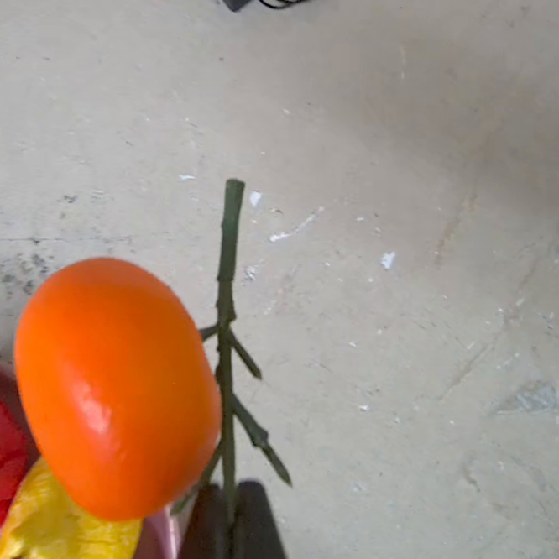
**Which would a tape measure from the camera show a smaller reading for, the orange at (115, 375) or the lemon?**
The orange.

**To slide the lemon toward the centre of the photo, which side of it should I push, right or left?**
Left.

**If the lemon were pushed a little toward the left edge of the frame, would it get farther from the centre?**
Yes.

